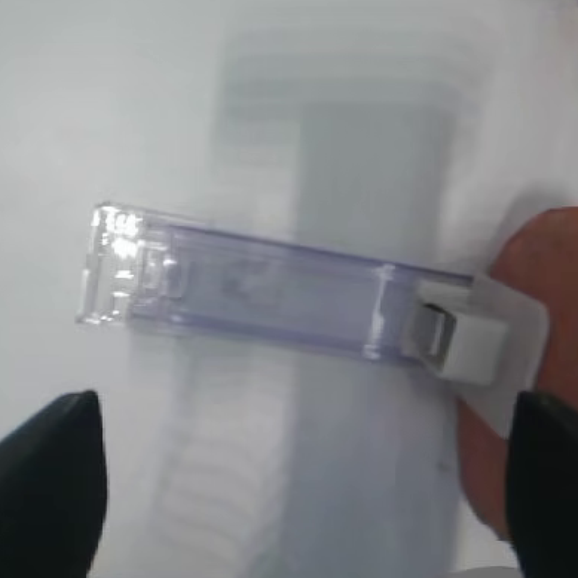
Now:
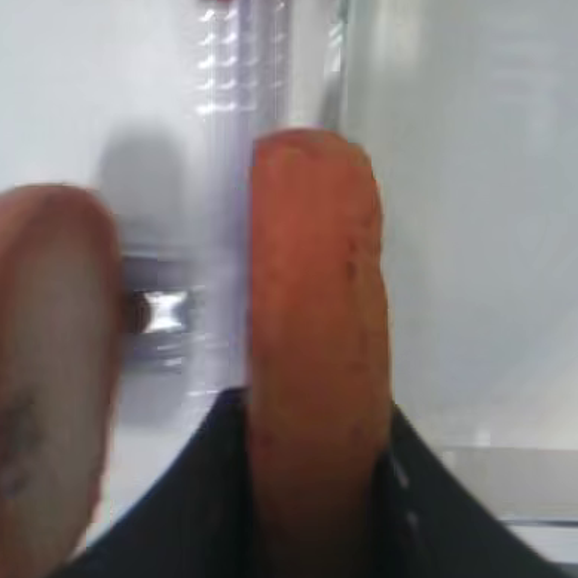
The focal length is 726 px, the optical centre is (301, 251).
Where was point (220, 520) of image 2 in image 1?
on the gripper
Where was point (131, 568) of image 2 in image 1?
on the gripper
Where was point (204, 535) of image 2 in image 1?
on the gripper
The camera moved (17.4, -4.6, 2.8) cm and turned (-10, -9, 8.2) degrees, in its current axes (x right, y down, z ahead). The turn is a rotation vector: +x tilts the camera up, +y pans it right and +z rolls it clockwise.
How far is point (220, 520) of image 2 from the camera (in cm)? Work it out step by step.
Same point in image 1: it moves with the camera, so can't triangulate
Depth by eye: about 8.0 cm
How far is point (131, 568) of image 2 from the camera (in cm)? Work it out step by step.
Same point in image 1: it moves with the camera, so can't triangulate
Depth by eye: about 6.9 cm
